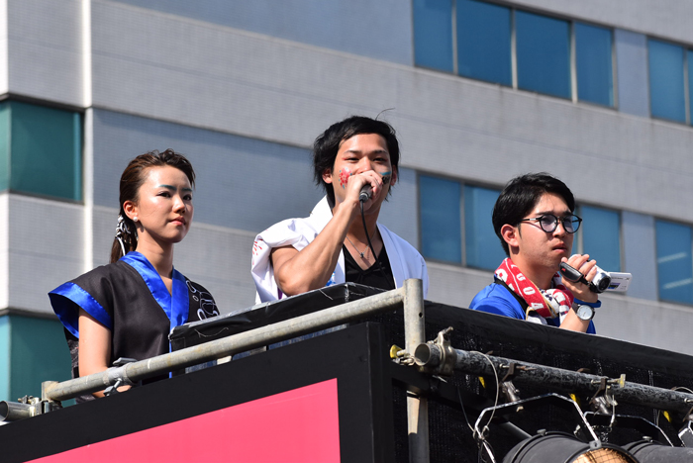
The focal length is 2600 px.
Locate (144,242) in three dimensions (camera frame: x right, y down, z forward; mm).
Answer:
(-760, 43, 9781)

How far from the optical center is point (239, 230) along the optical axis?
31156 mm

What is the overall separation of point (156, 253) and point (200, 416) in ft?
6.88

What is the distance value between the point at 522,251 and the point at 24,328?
18.2 metres

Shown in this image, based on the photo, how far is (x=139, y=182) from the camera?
9914mm

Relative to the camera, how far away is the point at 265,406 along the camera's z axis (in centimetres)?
745

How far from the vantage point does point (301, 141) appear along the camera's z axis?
108 feet

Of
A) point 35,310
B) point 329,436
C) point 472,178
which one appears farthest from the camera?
point 472,178

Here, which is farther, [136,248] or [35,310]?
[35,310]

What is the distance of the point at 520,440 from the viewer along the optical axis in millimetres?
7637

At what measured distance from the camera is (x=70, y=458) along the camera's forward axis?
27.0 ft

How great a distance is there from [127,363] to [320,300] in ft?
2.67

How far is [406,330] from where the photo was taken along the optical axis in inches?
281

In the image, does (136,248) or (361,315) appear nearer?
(361,315)

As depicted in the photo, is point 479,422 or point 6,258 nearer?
point 479,422

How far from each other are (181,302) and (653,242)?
30210mm

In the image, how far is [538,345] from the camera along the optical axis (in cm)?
819

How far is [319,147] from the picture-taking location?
9875 millimetres

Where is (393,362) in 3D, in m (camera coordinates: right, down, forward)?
(0.13, 0.36, 7.11)

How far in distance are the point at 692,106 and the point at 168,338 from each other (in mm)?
32668

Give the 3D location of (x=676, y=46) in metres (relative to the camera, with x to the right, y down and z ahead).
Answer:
(5.18, -2.90, 40.84)

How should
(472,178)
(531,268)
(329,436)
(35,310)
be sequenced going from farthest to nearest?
(472,178)
(35,310)
(531,268)
(329,436)

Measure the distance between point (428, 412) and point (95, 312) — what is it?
2.12m
